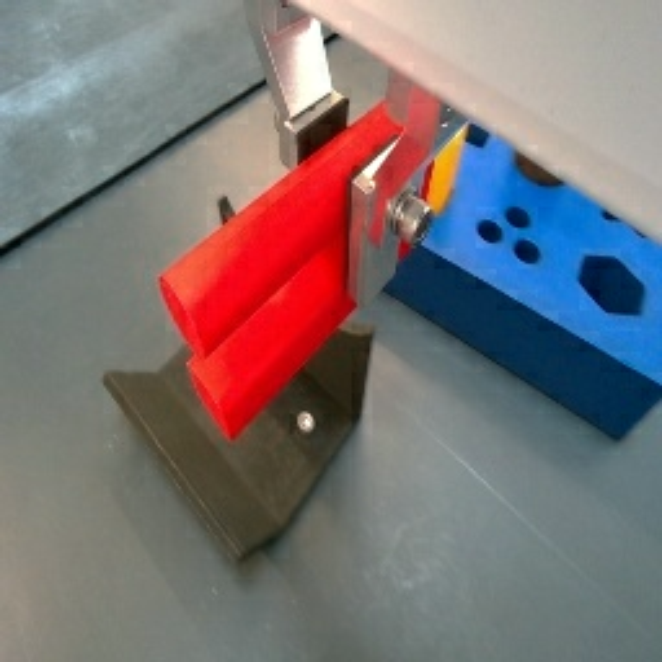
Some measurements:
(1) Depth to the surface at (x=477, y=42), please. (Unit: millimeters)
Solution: roughly 65mm
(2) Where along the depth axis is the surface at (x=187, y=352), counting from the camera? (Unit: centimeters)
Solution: roughly 28.4cm
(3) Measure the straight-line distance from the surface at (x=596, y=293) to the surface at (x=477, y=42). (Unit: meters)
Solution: roughly 0.287m
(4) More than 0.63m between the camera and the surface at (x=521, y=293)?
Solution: no
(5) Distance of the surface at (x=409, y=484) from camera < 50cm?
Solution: yes
